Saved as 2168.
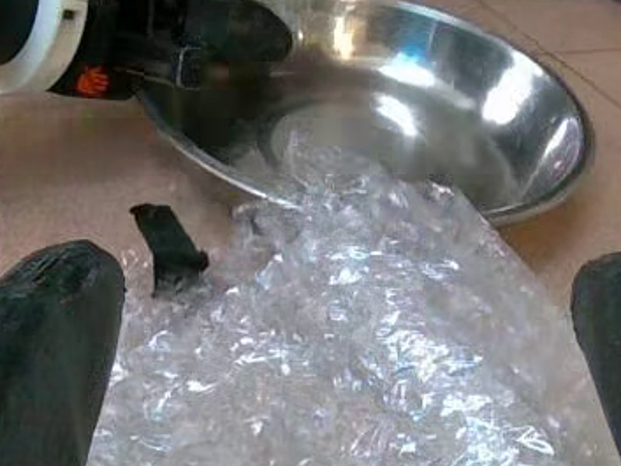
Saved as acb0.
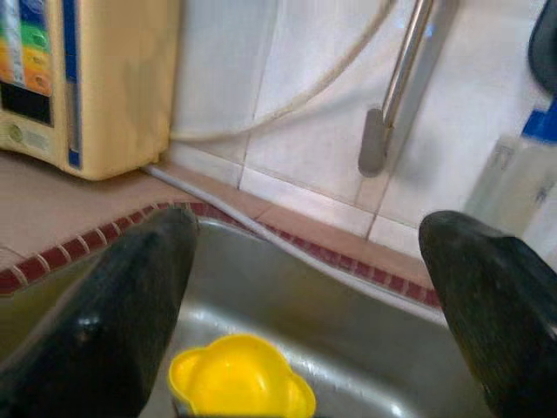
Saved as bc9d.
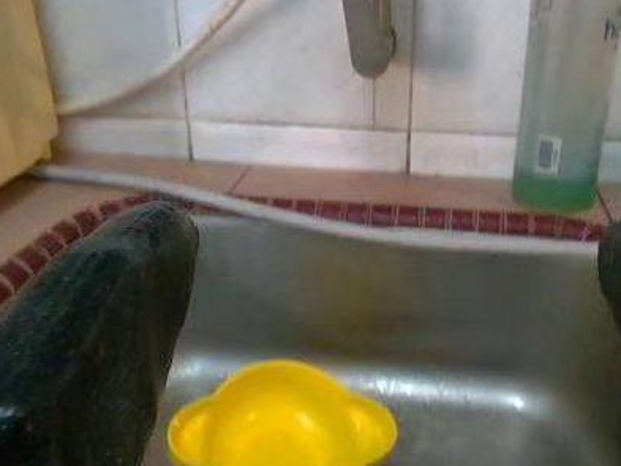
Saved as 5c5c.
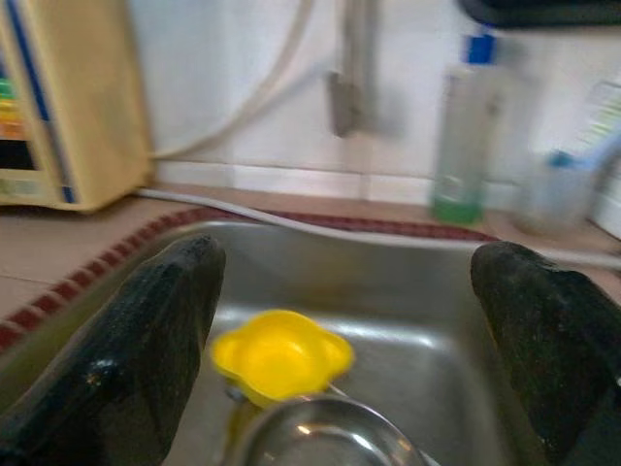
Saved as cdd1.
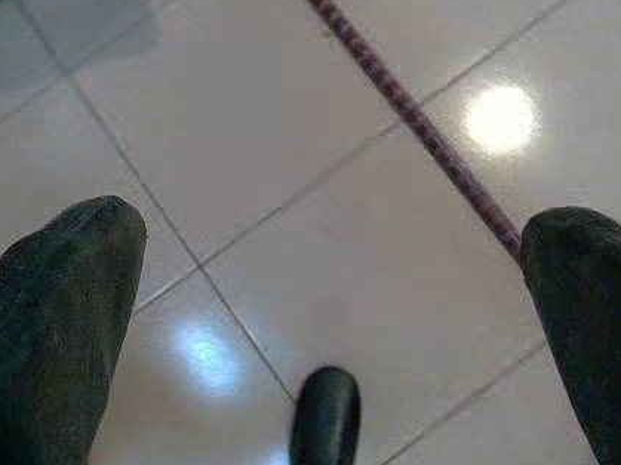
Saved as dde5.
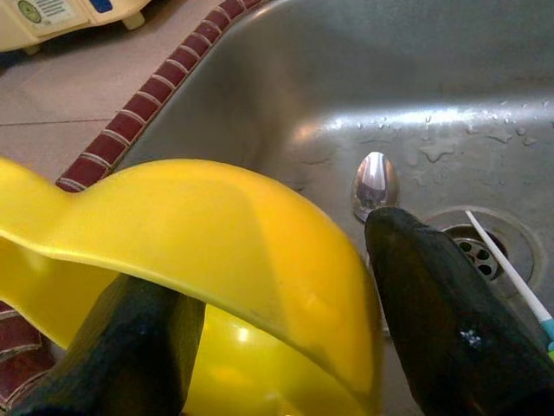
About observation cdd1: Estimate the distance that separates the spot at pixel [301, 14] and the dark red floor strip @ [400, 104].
0.167 meters.
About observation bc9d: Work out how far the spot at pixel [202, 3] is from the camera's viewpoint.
0.496 meters.
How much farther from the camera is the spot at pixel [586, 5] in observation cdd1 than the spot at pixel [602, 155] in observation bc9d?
0.221 meters.
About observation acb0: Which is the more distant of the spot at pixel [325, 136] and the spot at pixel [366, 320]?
The spot at pixel [325, 136].
